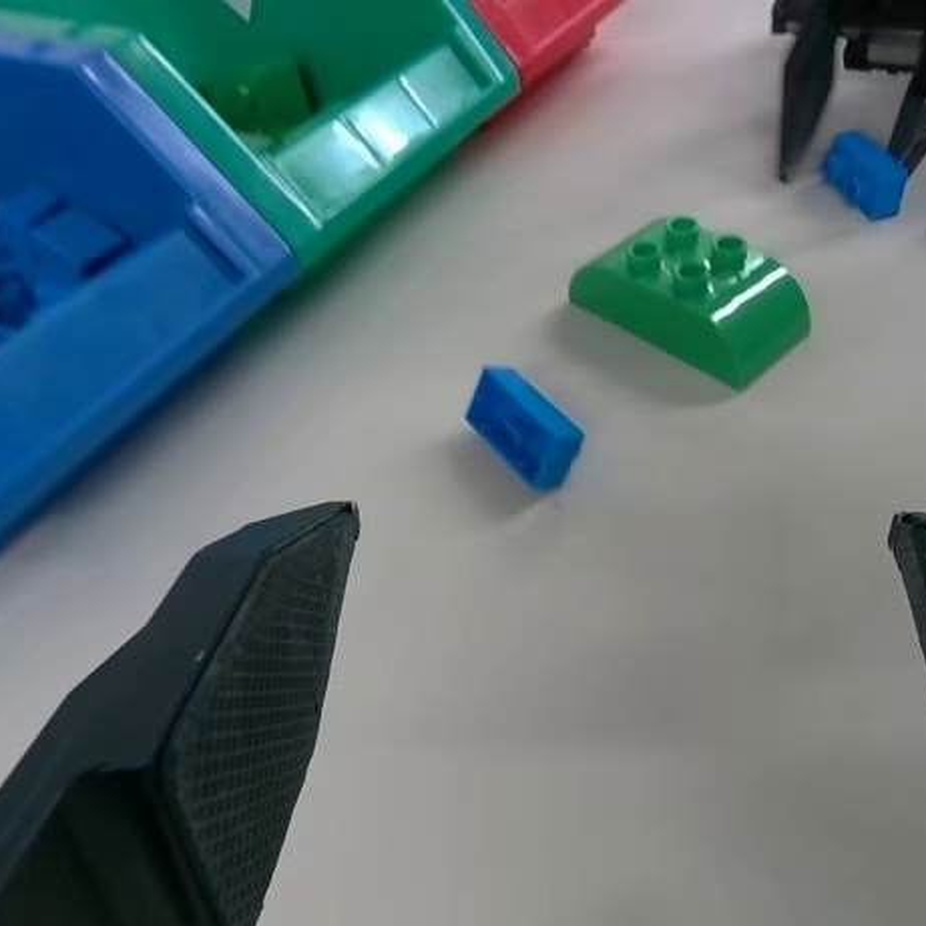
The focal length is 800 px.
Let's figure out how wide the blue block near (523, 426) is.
About 0.7 inches
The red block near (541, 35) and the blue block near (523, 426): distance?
About 7.2 inches
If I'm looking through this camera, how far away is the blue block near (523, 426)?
About 7.2 inches
